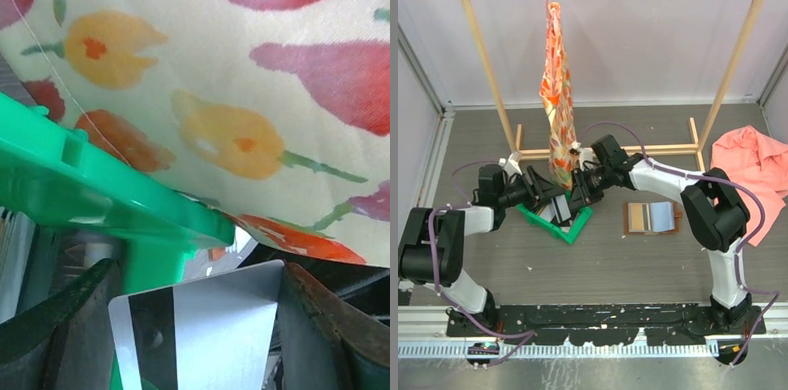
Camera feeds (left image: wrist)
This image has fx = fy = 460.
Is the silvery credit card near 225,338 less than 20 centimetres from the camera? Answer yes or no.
yes

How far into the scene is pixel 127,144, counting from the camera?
~13.9 centimetres

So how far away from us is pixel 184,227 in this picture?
~16.5 centimetres

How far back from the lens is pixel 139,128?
~13.2 centimetres

